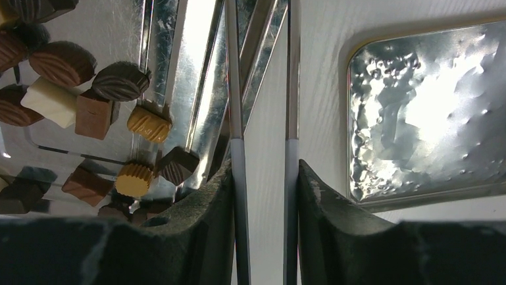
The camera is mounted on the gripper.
* **the steel tray at (447, 94) side-to-side offset from the gripper axis:** Right 0.15 m
* **the steel tray at (447, 94) along-axis distance ahead of gripper:** 0.09 m
